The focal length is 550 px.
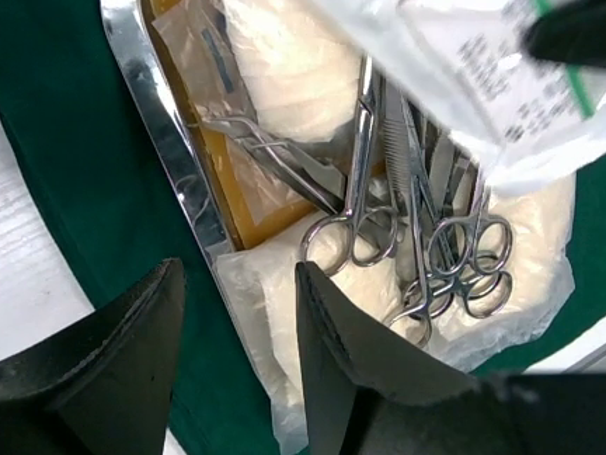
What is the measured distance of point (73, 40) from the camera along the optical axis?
0.520 feet

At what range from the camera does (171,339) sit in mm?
129

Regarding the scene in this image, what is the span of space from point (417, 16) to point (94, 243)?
13.0 cm

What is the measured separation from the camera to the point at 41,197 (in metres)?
0.178

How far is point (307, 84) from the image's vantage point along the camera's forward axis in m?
0.184

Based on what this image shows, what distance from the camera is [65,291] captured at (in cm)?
20.5

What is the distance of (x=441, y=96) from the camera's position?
0.170 m

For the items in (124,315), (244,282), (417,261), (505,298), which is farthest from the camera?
(505,298)

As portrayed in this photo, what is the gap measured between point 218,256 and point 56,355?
127 millimetres

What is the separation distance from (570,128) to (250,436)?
19.7cm

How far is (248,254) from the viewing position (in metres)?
0.215

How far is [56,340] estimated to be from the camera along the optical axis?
0.288 feet

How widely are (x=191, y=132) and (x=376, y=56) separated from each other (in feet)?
0.217

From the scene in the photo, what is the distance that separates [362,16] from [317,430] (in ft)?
0.357

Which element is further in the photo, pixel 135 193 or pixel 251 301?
pixel 251 301

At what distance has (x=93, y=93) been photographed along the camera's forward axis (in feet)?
0.548

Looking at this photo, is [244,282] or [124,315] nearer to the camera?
[124,315]

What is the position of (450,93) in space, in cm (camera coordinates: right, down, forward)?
(4.5, -4.1, 17.0)

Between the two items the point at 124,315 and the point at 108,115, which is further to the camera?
the point at 108,115

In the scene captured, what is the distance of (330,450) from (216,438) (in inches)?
7.86

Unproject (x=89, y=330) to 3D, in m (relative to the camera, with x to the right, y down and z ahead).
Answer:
(-0.037, 0.018, 0.093)

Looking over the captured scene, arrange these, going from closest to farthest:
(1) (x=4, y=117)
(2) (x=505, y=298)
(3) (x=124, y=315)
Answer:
(3) (x=124, y=315), (1) (x=4, y=117), (2) (x=505, y=298)

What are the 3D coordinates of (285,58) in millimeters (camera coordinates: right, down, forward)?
(-6, -54, 175)
